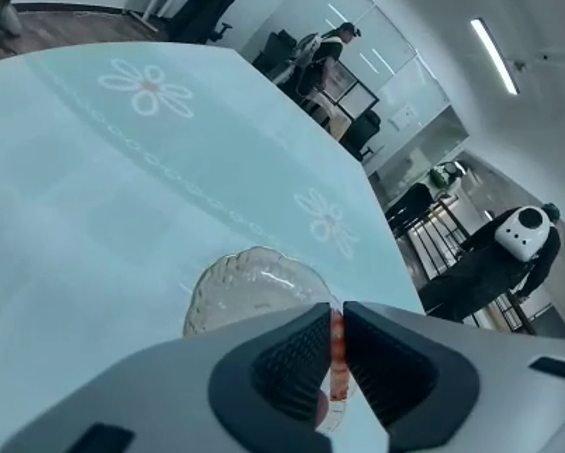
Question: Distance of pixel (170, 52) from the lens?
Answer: 37.5 centimeters.

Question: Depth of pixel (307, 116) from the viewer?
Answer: 82.6 centimeters.

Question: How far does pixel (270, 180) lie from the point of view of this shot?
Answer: 34.3 centimeters.

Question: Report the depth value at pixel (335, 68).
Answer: 231.2 centimeters.

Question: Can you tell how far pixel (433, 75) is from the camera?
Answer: 248.3 centimeters.

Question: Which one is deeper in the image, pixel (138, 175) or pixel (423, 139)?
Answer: Pixel (423, 139).

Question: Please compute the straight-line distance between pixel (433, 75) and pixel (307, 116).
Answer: 361.7 centimeters.

